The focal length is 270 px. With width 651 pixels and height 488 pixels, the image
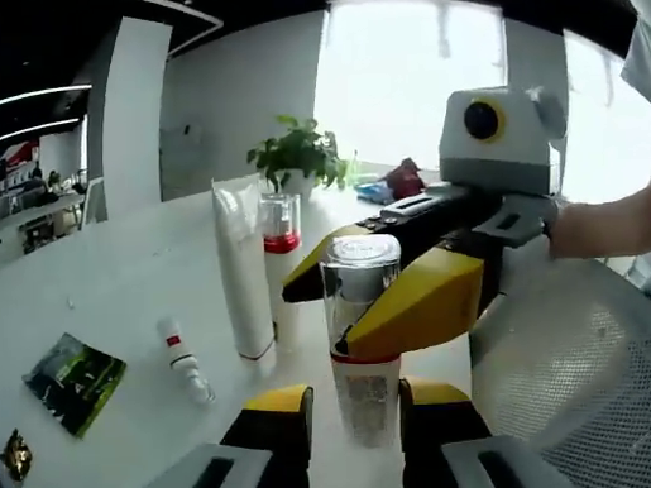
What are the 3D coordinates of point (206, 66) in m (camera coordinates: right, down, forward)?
(-1.531, -2.211, 2.558)

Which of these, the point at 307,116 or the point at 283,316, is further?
the point at 307,116

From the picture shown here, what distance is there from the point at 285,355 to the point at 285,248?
121 mm

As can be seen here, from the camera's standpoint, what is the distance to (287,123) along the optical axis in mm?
1026

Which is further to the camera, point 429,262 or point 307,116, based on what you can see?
point 307,116

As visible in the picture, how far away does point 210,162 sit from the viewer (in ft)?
9.438

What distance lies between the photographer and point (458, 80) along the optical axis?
1.885 metres

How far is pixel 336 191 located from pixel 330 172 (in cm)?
28.5

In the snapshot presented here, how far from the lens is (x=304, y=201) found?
1059 mm

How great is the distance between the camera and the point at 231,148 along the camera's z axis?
2.751m

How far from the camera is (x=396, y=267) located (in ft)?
0.277

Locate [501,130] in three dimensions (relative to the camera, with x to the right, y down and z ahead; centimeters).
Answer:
(9.5, -6.5, 11.5)

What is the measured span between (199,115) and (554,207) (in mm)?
3504

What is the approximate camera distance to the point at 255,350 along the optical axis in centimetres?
22.1

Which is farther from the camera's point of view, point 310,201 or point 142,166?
point 142,166

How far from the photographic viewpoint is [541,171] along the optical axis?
0.344 feet

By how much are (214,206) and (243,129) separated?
2892 mm
